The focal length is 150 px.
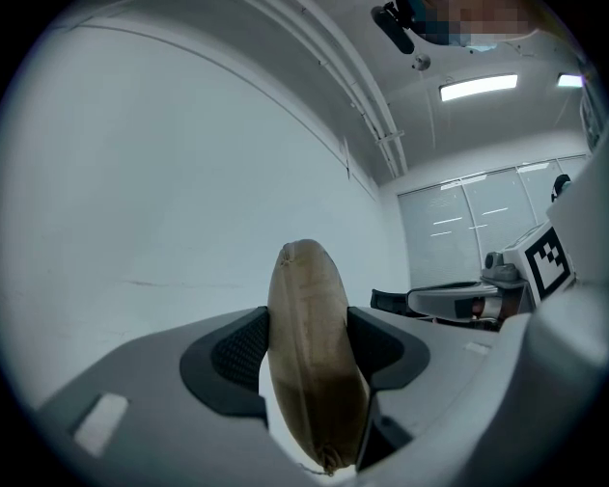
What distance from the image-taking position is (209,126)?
0.403m

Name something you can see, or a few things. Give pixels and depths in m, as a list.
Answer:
- case (314, 353): 0.070 m

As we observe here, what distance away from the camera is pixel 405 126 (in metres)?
1.770

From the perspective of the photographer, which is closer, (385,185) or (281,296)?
(281,296)

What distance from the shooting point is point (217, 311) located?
381mm

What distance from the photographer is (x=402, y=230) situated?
1.932 meters

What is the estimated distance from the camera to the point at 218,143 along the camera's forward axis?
0.431 meters

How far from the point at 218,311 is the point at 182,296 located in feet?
0.376

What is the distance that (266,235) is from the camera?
0.555 meters

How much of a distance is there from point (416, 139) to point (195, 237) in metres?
3.181

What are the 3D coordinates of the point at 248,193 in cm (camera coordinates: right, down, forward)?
(-21.2, -19.0, 51.5)

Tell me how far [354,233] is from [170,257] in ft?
3.801

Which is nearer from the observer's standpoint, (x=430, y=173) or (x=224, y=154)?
(x=224, y=154)

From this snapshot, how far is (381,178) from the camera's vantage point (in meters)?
2.229

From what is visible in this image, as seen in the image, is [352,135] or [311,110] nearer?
[311,110]

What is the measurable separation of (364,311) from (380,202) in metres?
2.528

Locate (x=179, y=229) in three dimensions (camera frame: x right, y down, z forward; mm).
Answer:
(-351, -40, 334)

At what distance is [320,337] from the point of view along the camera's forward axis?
0.074m
